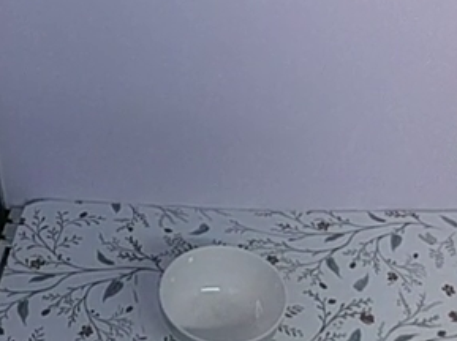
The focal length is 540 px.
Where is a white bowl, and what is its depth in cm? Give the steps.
Location: (222, 296)
Endpoints: (160, 300), (285, 300)
Size in the image = 285 - 160 = 125 px
True size ≈ 11.4 cm
Depth = focal length * true size / size in the image = 540 * 11.4 / 125 = 49.2 cm
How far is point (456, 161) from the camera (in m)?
0.622
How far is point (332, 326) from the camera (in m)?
0.506
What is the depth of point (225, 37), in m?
0.539
